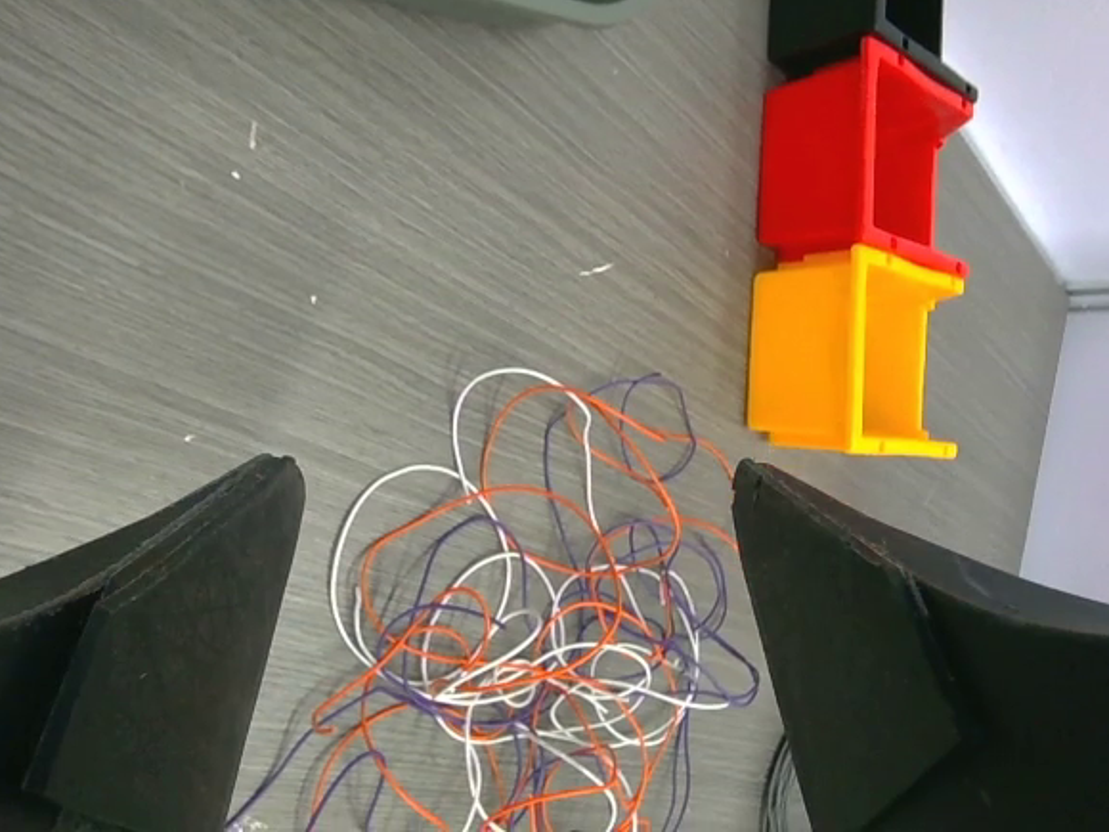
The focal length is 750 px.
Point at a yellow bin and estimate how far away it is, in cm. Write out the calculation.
Position in the image: (838, 316)
Edge pixels: (851, 451), (860, 245)
Size in pixels = √((860 − 851)² + (451 − 245)²) = 206 px
Physical size ≈ 11.7 cm
Distance = focal length × physical size ÷ size in pixels = 750 × 11.7 ÷ 206 = 42.6 cm
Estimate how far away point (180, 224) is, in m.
0.28
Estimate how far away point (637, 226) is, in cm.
42.2
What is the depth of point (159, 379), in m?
0.27
